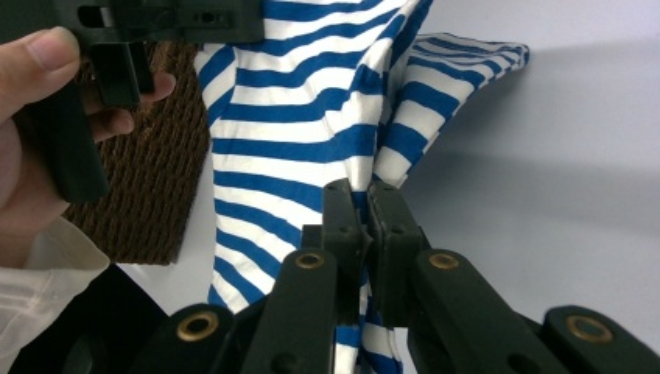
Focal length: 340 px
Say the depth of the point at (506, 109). 18 centimeters.
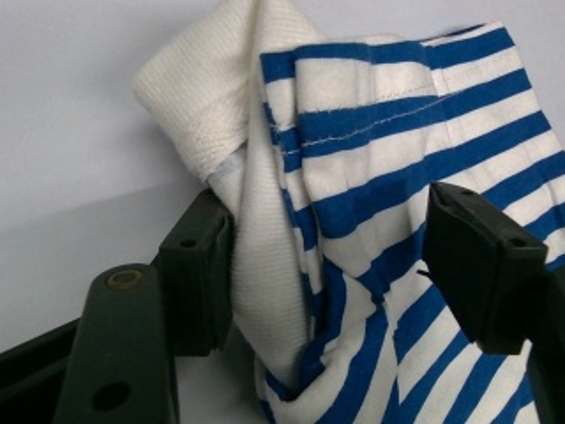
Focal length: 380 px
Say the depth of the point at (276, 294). 8 centimeters.
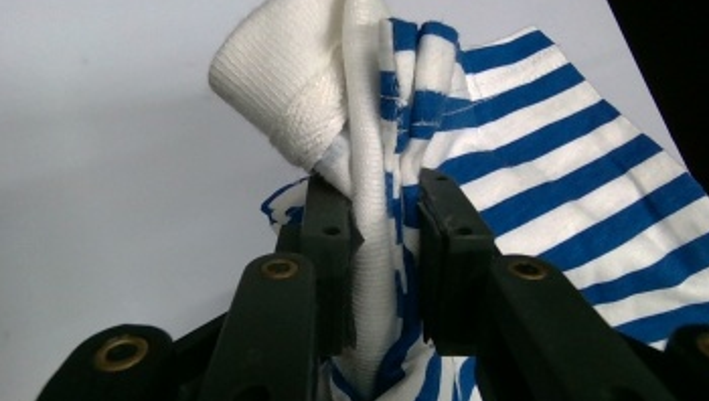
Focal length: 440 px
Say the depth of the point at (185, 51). 25 centimeters.
